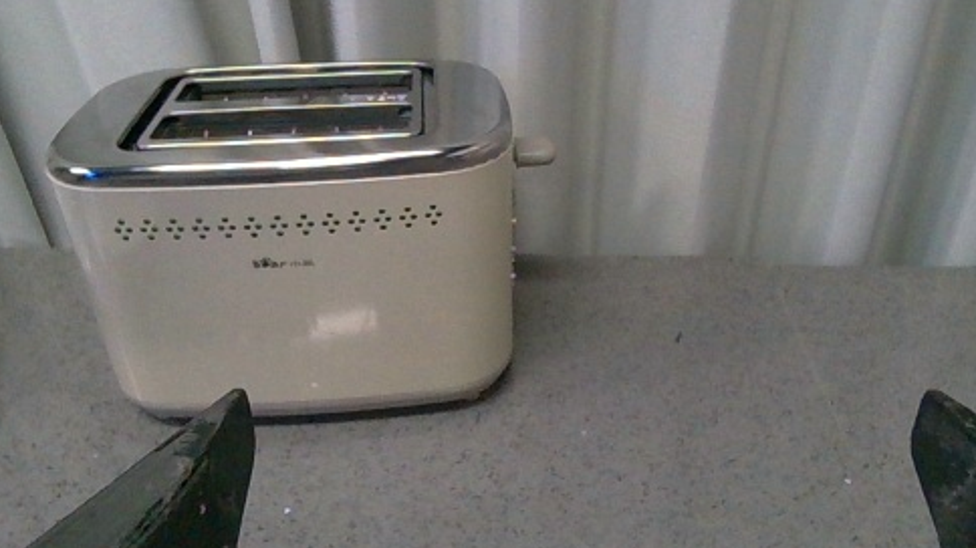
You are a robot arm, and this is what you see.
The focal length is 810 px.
What distance along the pointing axis separates the jaws from the toaster? 28.9 centimeters.
Estimate the left/right move needed to align the gripper with the toaster. 11.9 centimeters to the left.
